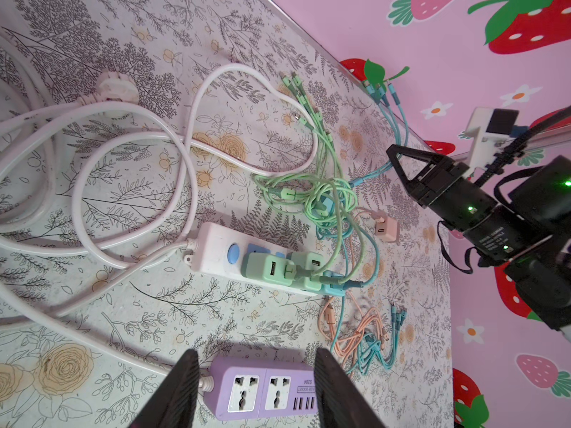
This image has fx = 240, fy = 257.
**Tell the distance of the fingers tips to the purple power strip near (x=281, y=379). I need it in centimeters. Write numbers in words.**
Twenty-three centimetres

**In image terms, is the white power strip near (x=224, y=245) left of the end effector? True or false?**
True

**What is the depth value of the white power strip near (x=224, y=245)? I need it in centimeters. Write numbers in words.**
Twenty-six centimetres

